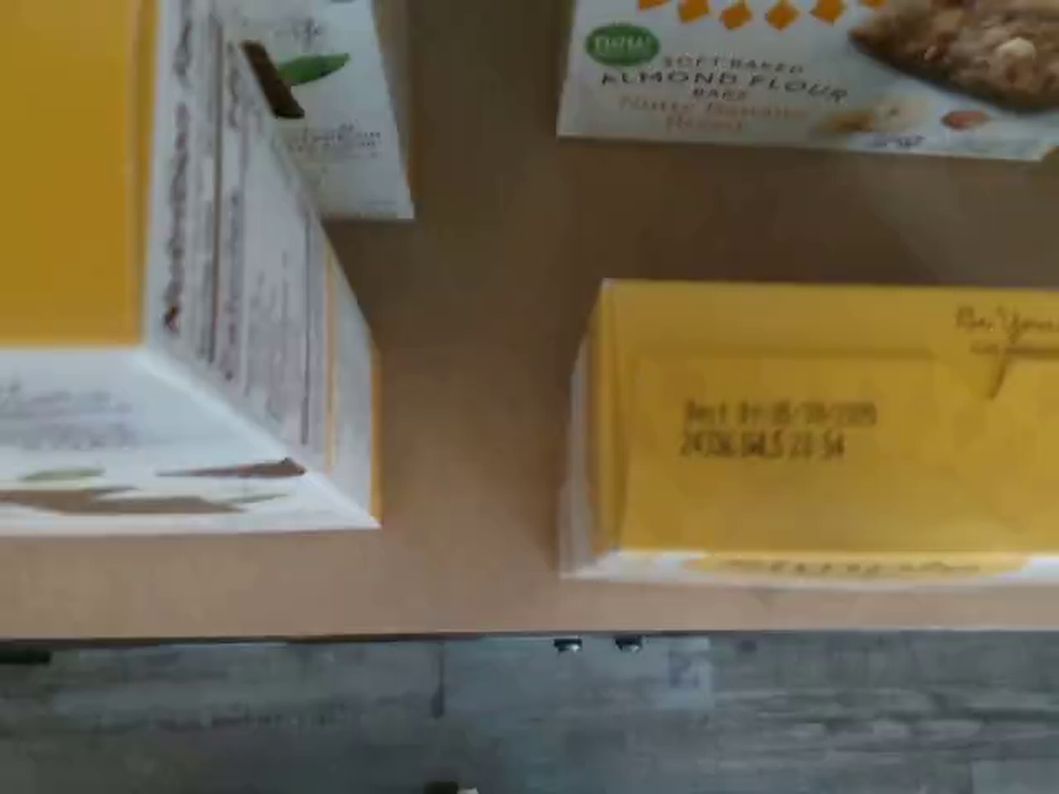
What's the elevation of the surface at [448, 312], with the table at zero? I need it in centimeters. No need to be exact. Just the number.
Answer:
0
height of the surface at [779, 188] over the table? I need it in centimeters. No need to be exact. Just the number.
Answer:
0
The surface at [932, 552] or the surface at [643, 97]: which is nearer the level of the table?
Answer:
surface at [643, 97]
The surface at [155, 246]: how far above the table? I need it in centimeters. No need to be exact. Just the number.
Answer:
19
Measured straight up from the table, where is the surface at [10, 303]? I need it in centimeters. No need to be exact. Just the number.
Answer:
20
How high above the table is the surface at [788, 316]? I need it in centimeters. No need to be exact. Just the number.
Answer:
13
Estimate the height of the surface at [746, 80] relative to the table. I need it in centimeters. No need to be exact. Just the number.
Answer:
4
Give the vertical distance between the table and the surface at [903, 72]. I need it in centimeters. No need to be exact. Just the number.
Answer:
5
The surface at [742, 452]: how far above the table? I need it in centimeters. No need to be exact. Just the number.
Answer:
14
